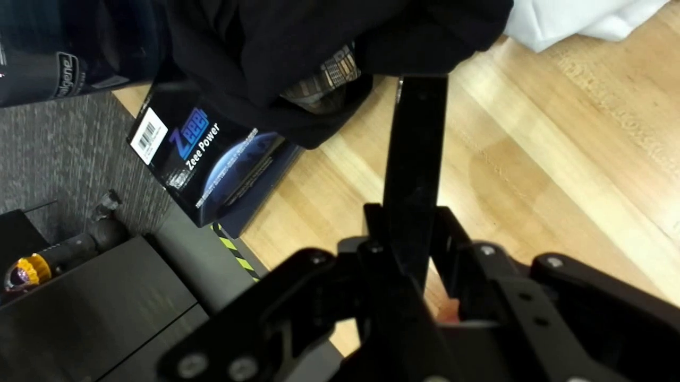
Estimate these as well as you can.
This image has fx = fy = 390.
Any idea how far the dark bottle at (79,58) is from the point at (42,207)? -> 140 inches
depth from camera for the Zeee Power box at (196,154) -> 15 inches
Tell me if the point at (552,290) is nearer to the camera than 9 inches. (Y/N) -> Y
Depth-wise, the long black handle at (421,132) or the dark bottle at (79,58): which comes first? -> the long black handle
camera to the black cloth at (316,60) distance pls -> 9 inches
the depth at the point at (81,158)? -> 102 inches
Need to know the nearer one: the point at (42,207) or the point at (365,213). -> the point at (365,213)
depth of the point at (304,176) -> 16 inches
